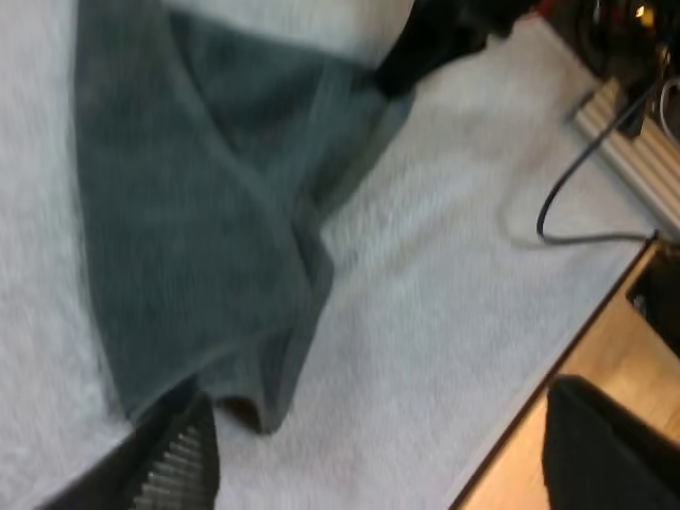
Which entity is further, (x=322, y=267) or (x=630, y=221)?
(x=630, y=221)

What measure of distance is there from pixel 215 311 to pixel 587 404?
29.6 cm

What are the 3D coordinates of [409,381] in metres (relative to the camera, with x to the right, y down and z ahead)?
(0.035, 0.073, 0.411)

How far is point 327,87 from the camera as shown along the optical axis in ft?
1.480

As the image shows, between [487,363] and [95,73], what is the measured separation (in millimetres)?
312

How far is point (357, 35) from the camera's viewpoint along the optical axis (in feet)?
1.680

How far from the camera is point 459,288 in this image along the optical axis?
457 millimetres

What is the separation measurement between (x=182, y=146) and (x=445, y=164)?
0.204m

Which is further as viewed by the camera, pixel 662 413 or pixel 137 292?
pixel 662 413

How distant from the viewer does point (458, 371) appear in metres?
0.430

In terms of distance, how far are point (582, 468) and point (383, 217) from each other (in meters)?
0.368

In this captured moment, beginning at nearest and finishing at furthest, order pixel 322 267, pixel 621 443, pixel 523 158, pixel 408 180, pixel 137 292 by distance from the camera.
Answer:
pixel 621 443 < pixel 137 292 < pixel 322 267 < pixel 408 180 < pixel 523 158

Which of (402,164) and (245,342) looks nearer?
(245,342)

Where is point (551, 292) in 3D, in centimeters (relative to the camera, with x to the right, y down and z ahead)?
(15.0, 1.9, 49.3)

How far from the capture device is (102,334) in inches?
13.49

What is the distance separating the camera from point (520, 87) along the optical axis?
57.1cm

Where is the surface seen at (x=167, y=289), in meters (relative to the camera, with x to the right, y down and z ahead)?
(-0.103, 0.012, 0.357)

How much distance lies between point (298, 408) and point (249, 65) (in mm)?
228

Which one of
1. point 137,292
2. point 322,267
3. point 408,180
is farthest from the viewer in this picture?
point 408,180

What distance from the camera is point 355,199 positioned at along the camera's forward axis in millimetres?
448

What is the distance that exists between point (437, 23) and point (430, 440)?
25.3cm

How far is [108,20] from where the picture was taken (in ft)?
1.345

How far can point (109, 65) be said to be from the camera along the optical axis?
399 millimetres
